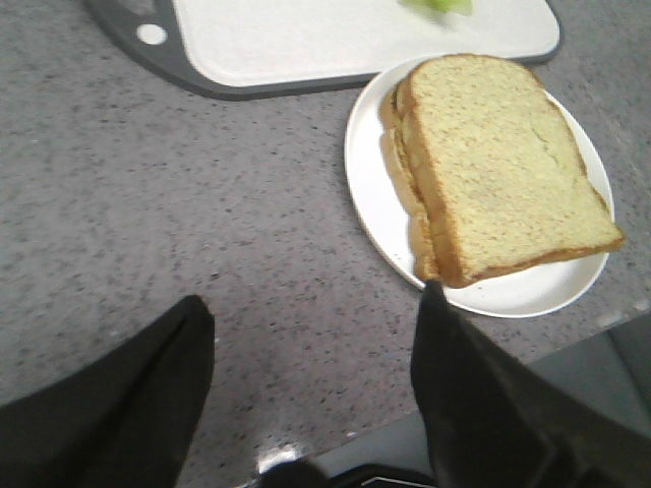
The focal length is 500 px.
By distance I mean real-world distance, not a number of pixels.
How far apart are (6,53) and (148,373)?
0.891 ft

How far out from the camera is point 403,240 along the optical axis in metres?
0.29

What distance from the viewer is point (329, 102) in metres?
0.33

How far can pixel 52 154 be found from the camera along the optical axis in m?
0.26

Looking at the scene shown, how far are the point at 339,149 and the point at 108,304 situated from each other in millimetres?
159

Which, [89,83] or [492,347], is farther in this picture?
[89,83]

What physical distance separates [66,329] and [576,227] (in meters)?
0.28

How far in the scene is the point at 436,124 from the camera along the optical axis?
0.29 m

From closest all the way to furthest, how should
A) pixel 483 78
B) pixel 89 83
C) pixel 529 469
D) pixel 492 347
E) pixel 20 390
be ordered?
pixel 529 469
pixel 492 347
pixel 20 390
pixel 89 83
pixel 483 78

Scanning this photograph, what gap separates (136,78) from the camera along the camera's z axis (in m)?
0.29

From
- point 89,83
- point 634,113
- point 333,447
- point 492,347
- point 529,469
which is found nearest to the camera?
point 529,469

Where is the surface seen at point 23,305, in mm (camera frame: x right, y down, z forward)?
(-138, 38, 229)

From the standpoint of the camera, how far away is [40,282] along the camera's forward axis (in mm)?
235

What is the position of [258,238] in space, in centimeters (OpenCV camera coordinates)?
(-3.7, 0.9, 27.4)

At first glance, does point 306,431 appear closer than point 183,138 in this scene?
Yes

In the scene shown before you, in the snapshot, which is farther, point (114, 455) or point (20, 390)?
point (20, 390)

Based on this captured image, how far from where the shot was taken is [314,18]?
13.57 inches

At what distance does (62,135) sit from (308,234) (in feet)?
0.46

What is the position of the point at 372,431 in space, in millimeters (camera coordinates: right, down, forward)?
(23, 104, 249)

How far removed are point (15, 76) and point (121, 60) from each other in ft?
0.18

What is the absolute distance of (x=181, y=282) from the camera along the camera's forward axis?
25.3 cm

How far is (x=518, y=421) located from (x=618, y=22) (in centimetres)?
48.5

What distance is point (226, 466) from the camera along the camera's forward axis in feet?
0.74
